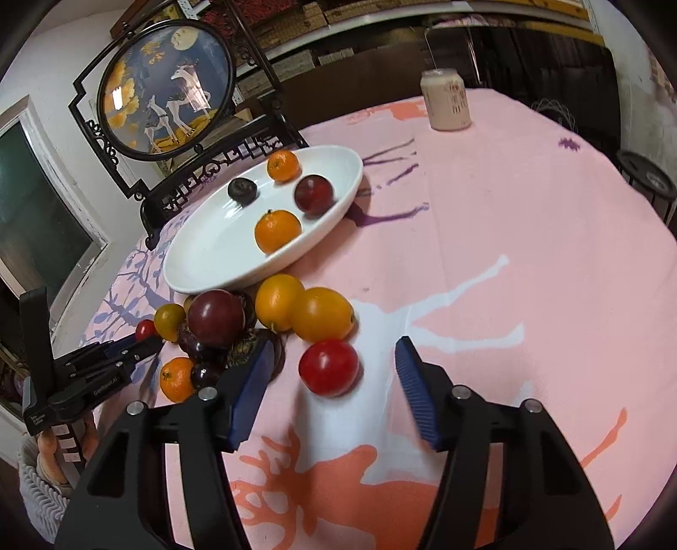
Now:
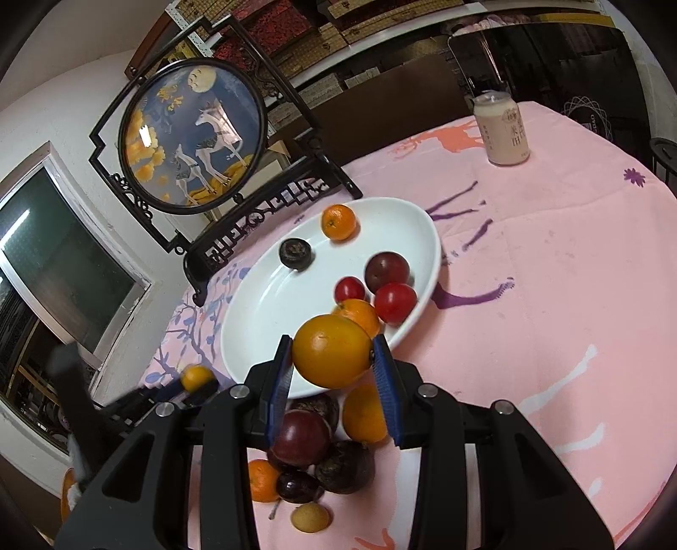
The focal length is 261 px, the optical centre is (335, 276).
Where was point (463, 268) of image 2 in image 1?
[385, 197]
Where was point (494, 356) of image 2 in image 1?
[403, 259]
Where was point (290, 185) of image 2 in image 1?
[247, 140]
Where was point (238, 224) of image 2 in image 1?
[195, 174]
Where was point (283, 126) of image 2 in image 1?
[252, 95]
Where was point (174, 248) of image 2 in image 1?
[134, 194]
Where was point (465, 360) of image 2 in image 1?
[375, 262]
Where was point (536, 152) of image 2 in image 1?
[477, 123]
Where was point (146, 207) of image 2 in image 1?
[114, 153]
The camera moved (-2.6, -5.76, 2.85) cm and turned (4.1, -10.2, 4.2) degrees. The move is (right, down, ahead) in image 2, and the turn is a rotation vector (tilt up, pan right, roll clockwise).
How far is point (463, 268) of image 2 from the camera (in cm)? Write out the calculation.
In image 1: (385, 197)
Lens distortion: too large to triangulate
Depth by eye ≈ 20.6 cm
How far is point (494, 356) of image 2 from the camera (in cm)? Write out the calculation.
In image 1: (403, 259)
Lens distortion: too large to triangulate
Depth by eye ≈ 14.4 cm
